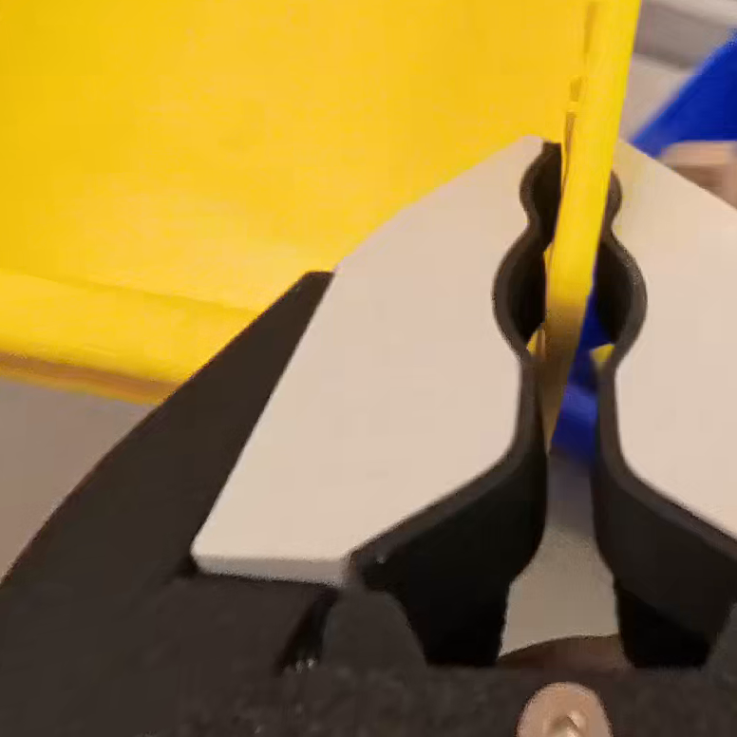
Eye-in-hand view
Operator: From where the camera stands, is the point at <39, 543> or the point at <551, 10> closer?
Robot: The point at <39, 543> is closer.
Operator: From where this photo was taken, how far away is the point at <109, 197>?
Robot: Maybe 228 millimeters.
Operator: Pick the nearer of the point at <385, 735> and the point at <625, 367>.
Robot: The point at <385, 735> is nearer the lens.
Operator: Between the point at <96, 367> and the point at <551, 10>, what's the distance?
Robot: ~150 millimeters
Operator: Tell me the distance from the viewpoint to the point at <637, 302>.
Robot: It's roughly 86 millimeters from the lens.
